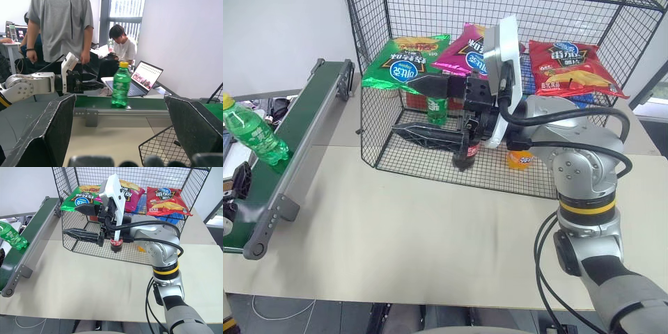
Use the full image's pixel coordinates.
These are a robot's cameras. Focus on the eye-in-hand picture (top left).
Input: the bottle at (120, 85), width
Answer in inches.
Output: About 2 inches across.
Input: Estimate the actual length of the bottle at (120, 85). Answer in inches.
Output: It comes to about 7 inches.
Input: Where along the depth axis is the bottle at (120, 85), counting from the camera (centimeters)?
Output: That's 47 centimeters.
